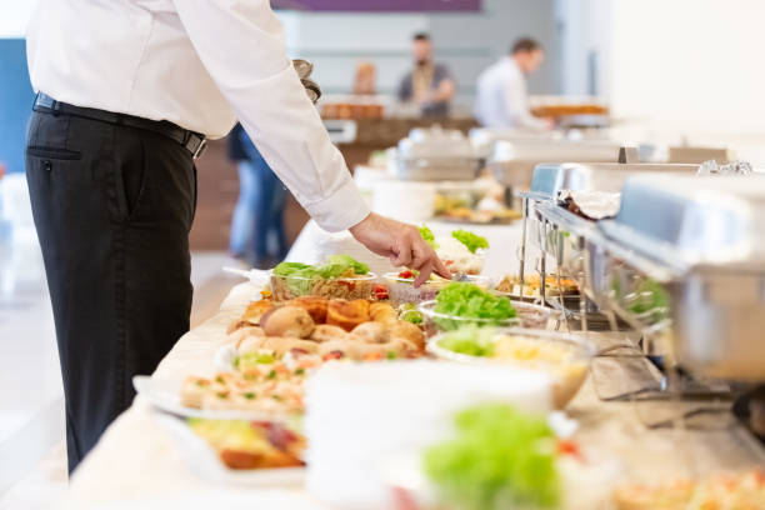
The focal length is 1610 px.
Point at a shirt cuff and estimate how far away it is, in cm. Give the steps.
Position in the image: (339, 209)
Edges: (313, 218), (363, 200)
Span in the image = sqrt((363 - 313)^2 + (218 - 200)^2) = 53 px
Actual span ≈ 10.8 cm
Distance = focal length * actual span / span in the image = 1610 * 10.8 / 53 = 328.1 cm
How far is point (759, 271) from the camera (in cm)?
227.8
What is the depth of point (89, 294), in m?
3.457
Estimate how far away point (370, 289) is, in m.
3.485
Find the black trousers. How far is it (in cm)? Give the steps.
Position in the image: (109, 258)
Edges: (74, 468), (106, 123)
Span in the image = sqrt((106 - 74)^2 + (468 - 123)^2) = 346 px
Actual span ≈ 74.6 cm
Distance = focal length * actual span / span in the image = 1610 * 74.6 / 346 = 347.1 cm
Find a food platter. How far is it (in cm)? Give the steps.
Position in the image: (176, 406)
Edges: (133, 385), (290, 419)
Span in the image = sqrt((290 - 133)^2 + (419 - 385)^2) = 161 px
Actual span ≈ 26.1 cm
Distance = focal length * actual span / span in the image = 1610 * 26.1 / 161 = 261.0 cm
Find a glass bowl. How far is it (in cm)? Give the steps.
Position in the image: (534, 356)
Edges: (429, 340), (589, 366)
Span in the image = sqrt((589 - 429)^2 + (366 - 340)^2) = 162 px
Actual span ≈ 27.2 cm
Distance = focal length * actual span / span in the image = 1610 * 27.2 / 162 = 270.3 cm
